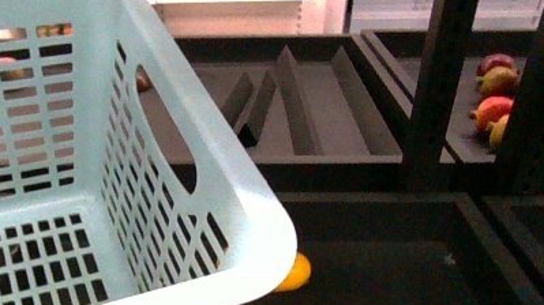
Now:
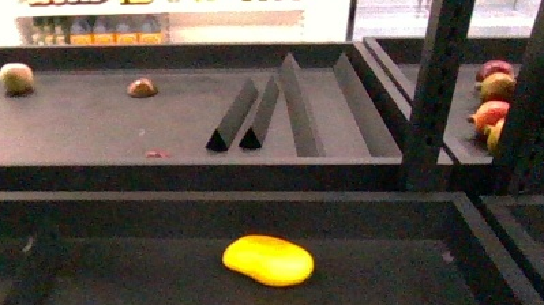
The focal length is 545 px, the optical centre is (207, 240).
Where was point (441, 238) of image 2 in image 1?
[442, 240]
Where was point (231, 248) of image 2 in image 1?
hidden
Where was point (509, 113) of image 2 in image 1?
[513, 111]
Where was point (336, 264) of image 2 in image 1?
[334, 268]
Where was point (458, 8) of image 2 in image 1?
[463, 2]
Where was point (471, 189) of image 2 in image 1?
[473, 190]
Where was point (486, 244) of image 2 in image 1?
[489, 247]
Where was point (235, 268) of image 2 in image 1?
hidden
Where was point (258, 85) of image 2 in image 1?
[254, 79]
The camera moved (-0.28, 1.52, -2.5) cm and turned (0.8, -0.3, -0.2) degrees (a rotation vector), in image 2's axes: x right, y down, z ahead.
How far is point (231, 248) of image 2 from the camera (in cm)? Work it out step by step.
Same point in image 1: hidden, so can't triangulate
Estimated depth ≈ 77.2 cm
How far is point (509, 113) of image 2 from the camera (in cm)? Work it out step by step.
Same point in image 1: (513, 111)
Lens distortion: small
Without the rotation = (513, 111) rotated by (-0.8, 0.3, 0.2) degrees = (516, 120)
Parallax in x = 516 - 509 = 7 px, too small to triangulate
Estimated depth ≈ 78.4 cm
